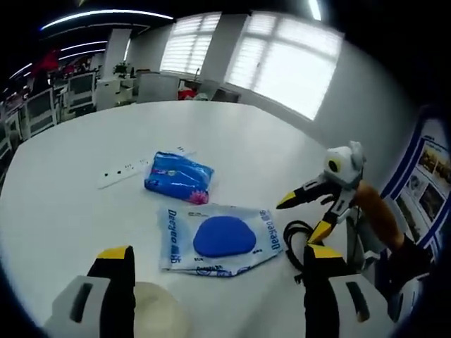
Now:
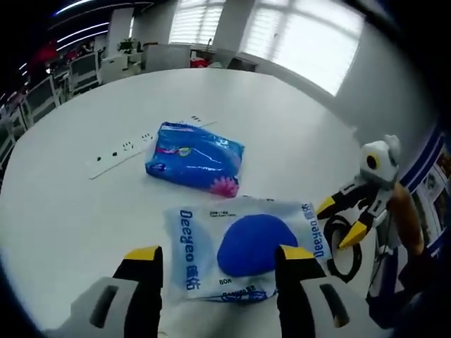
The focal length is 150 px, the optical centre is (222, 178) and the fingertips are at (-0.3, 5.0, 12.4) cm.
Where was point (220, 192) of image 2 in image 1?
[195, 201]
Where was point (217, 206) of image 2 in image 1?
[193, 209]
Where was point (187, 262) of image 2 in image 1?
[172, 242]
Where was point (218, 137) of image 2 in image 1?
[195, 163]
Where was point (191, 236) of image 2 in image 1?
[175, 226]
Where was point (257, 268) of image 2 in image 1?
[223, 252]
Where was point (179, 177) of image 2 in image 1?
[168, 190]
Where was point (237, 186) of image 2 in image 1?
[208, 197]
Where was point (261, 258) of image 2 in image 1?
[226, 245]
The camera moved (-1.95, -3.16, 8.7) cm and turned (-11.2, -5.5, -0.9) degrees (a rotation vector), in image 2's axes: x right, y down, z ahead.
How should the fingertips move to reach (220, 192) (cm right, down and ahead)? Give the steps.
Same point in image 1: (195, 201)
Lens distortion: small
With the camera's turn undone = (195, 201) rotated by (11.2, 5.5, 0.9) degrees = (210, 171)
Shift in y = 171 - 192 = -21 px
Pixels from centre = 171 - 178 = -7 px
Depth = (focal length · move down - pixels from centre · move ahead) / shift = (150 · (-3.16) - (-7) · 8.7) / (-21) = (-474 - (-60.9)) / (-21) = -413.1 / (-21) = 19.7 cm
Right of the camera = (x - centre x) · depth / focal length = (220 - 222) · 19.7 / 150 = -0.3 cm
Down from the camera = (y - centre y) · depth / focal length = (192 - 178) · 19.7 / 150 = 1.8 cm
Offset = (right, down, depth) - fingertips = (-0.3, 1.8, 19.7) - (-0.3, 5.0, 12.4) = (0.0, -3.2, 7.3) cm
Is that point where the fingertips would close? no
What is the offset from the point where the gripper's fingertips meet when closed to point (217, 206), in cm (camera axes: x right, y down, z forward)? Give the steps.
Same point in image 1: (193, 209)
Lens distortion: small
With the camera's turn undone = (193, 209) rotated by (11.2, 5.5, 0.9) degrees = (208, 179)
Shift in y = 179 - 206 = -27 px
Pixels from centre = 179 - 178 = 1 px
Depth = (focal length · move down - pixels from centre · move ahead) / shift = (150 · (-3.16) - 1 · 8.7) / (-27) = (-474 - 8.7) / (-27) = -482.7 / (-27) = 17.9 cm
Right of the camera = (x - centre x) · depth / focal length = (217 - 222) · 17.9 / 150 = -0.6 cm
Down from the camera = (y - centre y) · depth / focal length = (206 - 178) · 17.9 / 150 = 3.3 cm
Offset = (right, down, depth) - fingertips = (-0.6, 3.3, 17.9) - (-0.3, 5.0, 12.4) = (-0.3, -1.7, 5.5) cm
Is that point where the fingertips would close? no
